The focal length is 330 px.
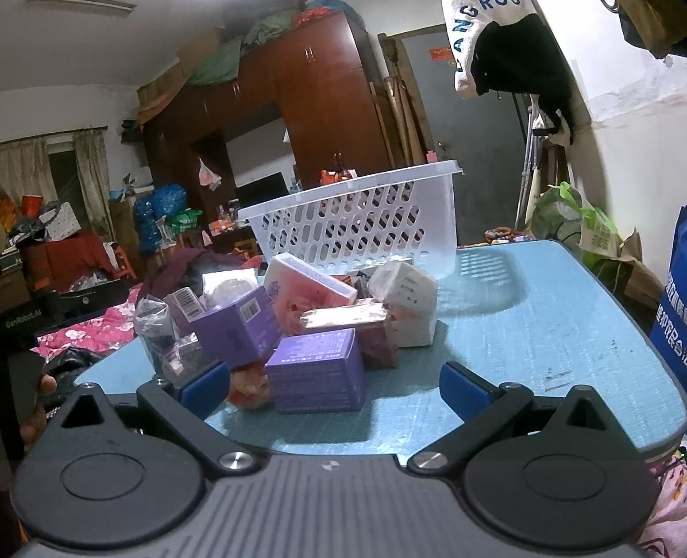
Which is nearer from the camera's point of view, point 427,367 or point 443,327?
point 427,367

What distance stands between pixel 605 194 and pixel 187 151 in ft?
11.545

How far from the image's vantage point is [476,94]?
1.047m

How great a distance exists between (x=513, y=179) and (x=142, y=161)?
4078 millimetres

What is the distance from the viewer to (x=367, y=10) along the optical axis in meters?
2.410

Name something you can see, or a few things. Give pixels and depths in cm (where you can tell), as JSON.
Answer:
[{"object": "white pack", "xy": [406, 299], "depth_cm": 21.7}, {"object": "white perforated plastic basket", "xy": [362, 220], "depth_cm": 36.4}, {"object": "light blue table", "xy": [538, 325], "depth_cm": 22.4}, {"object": "blue bag", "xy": [676, 309]}, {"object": "purple box", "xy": [318, 375], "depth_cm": 18.6}]

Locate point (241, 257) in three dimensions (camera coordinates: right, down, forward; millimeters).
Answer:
(-478, -104, 1507)

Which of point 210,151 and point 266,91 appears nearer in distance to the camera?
point 266,91

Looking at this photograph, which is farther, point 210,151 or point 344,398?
point 210,151

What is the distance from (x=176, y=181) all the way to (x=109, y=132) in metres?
1.340

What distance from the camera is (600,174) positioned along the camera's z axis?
0.881 m

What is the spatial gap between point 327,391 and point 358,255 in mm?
218

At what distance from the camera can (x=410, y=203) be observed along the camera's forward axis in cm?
34.0

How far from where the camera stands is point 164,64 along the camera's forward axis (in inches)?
121.60

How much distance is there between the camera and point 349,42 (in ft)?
7.003

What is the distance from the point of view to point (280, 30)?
2236mm

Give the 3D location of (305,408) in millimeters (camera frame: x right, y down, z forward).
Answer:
(-24, 82, 196)

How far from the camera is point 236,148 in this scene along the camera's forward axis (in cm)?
336.4
